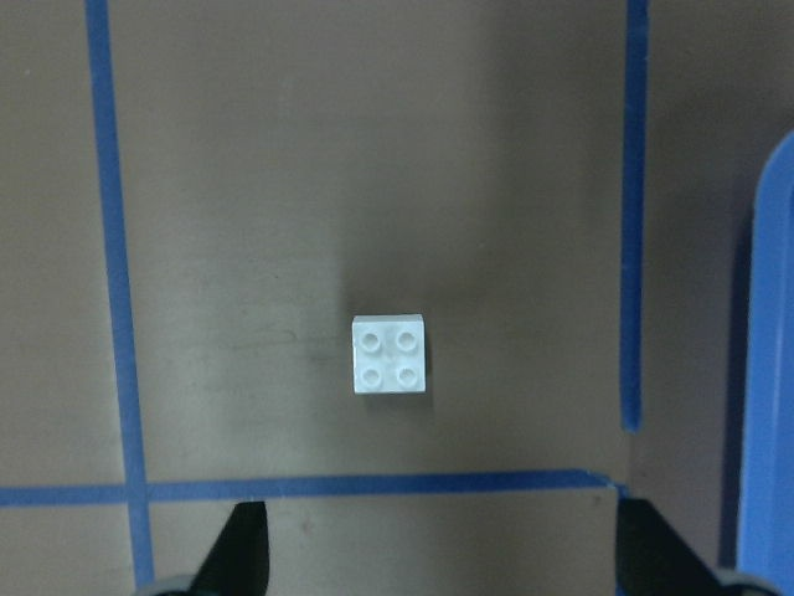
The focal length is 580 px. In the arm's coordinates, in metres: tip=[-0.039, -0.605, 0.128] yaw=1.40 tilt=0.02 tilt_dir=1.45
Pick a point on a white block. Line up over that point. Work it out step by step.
White block: pixel (387, 340)
Going straight down, the gripper lands at: (423, 392)
Gap right in the image: about -0.016 m
Gap up in the image: about 0.029 m
Image right, in the arm's axes = (cos(yaw), sin(yaw)) = (cos(1.40), sin(1.40)) = (0.170, 0.985)
Image up, in the arm's axes = (-sin(yaw), cos(yaw)) = (-0.985, 0.170)
Move = gap right * image right + gap up * image up = -0.016 * (0.170, 0.985) + 0.029 * (-0.985, 0.170) = (-0.031, -0.011) m
Target = tip + move = (-0.039, -0.605) + (-0.031, -0.011) = (-0.070, -0.616) m
Length of the move = sqrt((-0.031)^2 + (-0.011)^2) = 0.033 m
Lined up before the move (within 0.02 m)? 0.033 >= 0.02, so no
